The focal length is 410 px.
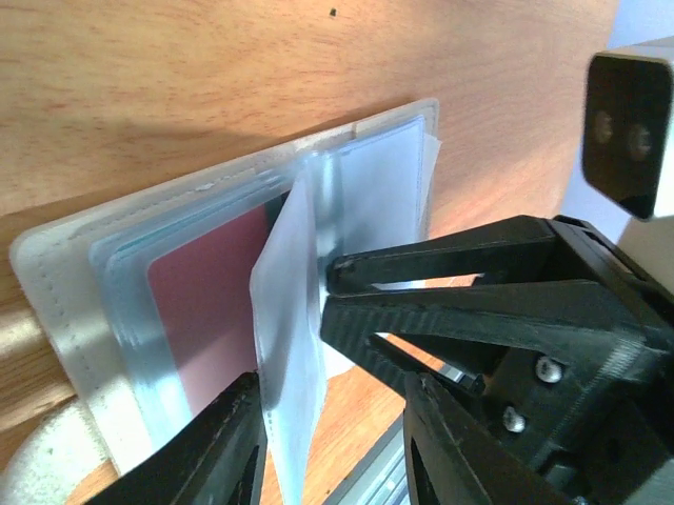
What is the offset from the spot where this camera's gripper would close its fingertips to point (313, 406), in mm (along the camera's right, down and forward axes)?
(-8, 22, 51)

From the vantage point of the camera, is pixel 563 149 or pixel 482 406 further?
pixel 563 149

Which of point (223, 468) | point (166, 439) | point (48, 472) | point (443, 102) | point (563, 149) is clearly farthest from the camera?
point (563, 149)

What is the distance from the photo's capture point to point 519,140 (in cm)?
31.0

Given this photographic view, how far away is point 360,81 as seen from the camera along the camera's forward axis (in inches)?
5.53

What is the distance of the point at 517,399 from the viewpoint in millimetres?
117

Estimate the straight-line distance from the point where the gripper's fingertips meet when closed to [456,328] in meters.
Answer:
0.04

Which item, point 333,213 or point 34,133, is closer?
point 34,133

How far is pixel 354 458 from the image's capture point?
0.784 feet

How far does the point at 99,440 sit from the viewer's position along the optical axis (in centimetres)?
9.9

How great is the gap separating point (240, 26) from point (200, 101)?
0.069ft

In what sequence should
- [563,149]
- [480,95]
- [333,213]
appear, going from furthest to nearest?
[563,149], [480,95], [333,213]

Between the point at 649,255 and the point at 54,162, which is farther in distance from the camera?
the point at 649,255

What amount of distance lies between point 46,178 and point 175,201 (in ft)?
0.09

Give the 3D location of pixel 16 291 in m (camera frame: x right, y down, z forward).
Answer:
(-0.060, 0.008, 0.078)

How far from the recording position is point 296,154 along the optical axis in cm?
12.4

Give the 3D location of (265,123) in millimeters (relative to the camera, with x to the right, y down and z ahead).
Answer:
(-19, -35, 113)

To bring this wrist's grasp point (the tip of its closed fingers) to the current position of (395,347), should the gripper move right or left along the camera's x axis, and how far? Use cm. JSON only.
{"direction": "right", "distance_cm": 1.9}

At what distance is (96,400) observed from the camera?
9.5 centimetres

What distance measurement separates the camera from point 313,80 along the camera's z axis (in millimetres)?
123

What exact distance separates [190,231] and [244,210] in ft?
0.06

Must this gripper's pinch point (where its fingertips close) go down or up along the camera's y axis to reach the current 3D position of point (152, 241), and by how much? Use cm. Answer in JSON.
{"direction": "up", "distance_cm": 3.6}

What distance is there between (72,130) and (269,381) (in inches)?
2.61

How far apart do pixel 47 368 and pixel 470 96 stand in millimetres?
213

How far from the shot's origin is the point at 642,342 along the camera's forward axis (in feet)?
0.32

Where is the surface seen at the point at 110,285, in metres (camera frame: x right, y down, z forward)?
(-0.048, 0.008, 0.088)

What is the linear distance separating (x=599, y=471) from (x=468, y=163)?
0.17m
